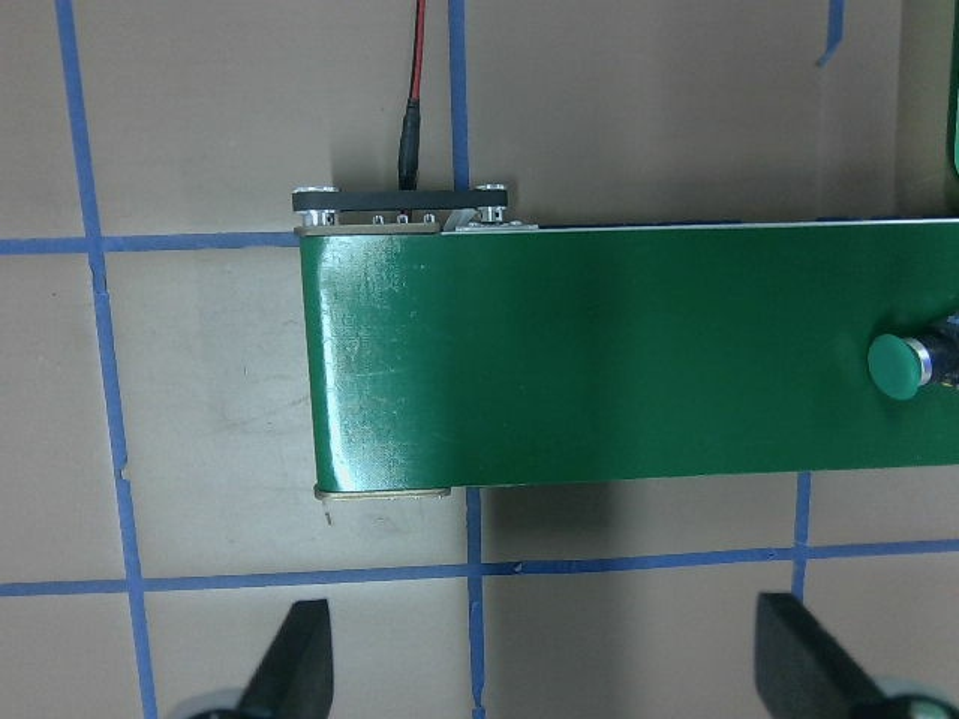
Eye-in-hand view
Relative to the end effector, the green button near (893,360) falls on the right.
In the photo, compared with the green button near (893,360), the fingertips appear lower.
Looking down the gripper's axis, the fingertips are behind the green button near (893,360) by 25 centimetres.
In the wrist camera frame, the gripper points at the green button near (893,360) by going up.
